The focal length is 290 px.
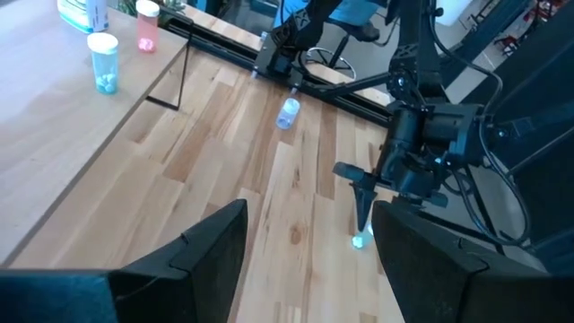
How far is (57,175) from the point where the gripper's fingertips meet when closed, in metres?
0.257

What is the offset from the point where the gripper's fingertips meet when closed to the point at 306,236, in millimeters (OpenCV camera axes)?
(19, 102, 376)

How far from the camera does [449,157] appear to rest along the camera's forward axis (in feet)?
1.321

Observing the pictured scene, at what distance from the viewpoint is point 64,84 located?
1.021ft

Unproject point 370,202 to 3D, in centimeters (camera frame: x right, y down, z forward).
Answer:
(12.9, 6.1, 45.8)

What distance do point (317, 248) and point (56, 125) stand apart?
384mm

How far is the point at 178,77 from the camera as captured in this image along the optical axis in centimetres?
60.4

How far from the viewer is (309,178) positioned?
570 millimetres

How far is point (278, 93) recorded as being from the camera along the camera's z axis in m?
0.701

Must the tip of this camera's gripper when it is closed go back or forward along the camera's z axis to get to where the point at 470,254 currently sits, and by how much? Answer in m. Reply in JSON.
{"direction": "back", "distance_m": 0.043}

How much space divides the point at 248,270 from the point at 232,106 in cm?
34.3

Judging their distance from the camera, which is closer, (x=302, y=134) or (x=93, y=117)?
(x=93, y=117)

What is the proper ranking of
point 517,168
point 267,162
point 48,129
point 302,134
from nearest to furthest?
point 48,129
point 267,162
point 302,134
point 517,168

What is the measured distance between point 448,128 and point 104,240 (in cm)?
48.4

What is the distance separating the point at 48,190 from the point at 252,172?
314mm

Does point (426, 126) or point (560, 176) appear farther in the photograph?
point (560, 176)

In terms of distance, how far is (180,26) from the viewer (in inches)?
27.02

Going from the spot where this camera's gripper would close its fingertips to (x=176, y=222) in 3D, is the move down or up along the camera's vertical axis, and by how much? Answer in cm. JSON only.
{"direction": "down", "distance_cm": 6.5}

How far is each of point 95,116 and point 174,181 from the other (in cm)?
17.3

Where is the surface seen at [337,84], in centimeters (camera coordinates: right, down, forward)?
(12.3, -19.8, 72.7)

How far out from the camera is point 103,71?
0.307 m

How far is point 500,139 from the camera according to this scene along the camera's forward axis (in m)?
0.384

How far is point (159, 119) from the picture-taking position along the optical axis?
0.518 meters

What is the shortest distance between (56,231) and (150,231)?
4.17 inches

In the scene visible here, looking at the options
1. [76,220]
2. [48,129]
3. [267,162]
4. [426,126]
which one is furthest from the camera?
[267,162]

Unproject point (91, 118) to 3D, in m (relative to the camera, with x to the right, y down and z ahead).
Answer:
(-0.205, -0.047, 0.300)

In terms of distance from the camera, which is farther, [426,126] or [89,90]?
[426,126]
